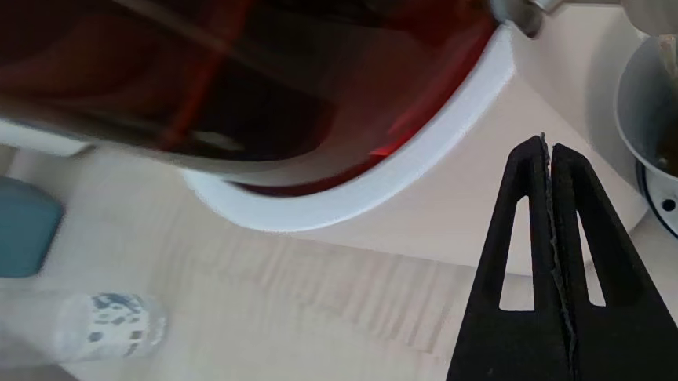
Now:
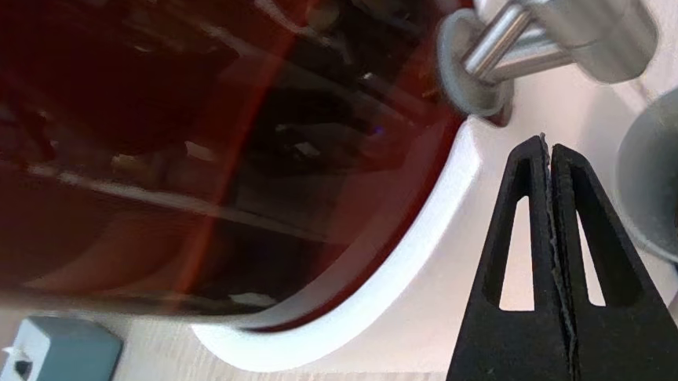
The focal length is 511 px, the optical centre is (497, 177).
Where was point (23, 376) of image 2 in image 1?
out of view
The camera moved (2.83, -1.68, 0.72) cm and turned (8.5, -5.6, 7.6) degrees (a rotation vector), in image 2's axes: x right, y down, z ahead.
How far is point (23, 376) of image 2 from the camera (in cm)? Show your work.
Match in image 1: out of view, so can't triangulate
Estimated depth ≈ 73.7 cm
